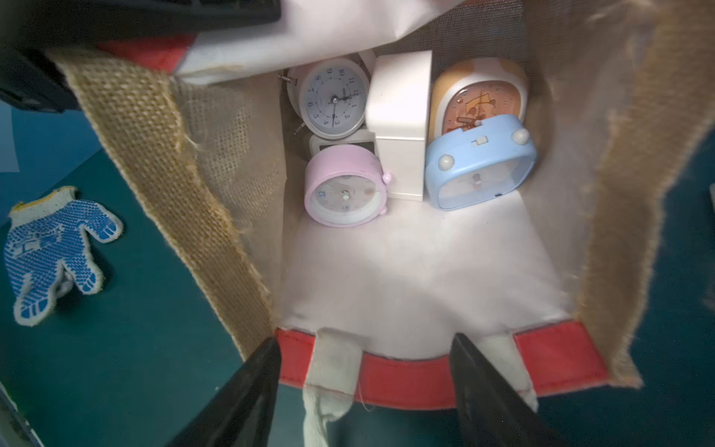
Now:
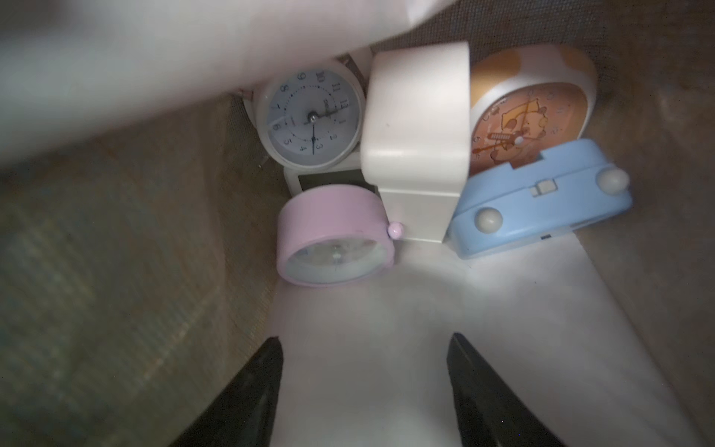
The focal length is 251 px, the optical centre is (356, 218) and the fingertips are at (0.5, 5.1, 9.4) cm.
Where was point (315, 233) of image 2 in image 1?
[333, 169]
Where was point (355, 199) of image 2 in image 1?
[361, 155]
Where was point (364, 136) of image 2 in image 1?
[367, 103]
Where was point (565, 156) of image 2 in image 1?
[495, 123]
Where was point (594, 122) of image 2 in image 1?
[531, 113]
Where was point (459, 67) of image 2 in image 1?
[426, 63]
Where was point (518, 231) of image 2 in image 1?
[463, 168]
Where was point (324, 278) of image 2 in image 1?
[336, 220]
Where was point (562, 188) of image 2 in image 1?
[491, 141]
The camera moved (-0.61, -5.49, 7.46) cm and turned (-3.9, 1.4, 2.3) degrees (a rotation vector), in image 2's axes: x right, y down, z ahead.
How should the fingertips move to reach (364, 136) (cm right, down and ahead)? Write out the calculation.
Same point in image 1: (367, 103)
Lens distortion: small, but non-square pixels can throw off triangulation
Estimated depth ≈ 10.6 cm
Right of the camera ≈ 0.4 cm
Down from the camera ≈ -3.2 cm
Offset = (right, down, depth) - fingertips = (0.4, -3.2, 10.6) - (0.5, 5.1, 9.4) = (-0.1, -8.3, 1.2) cm
Between the fingers? no
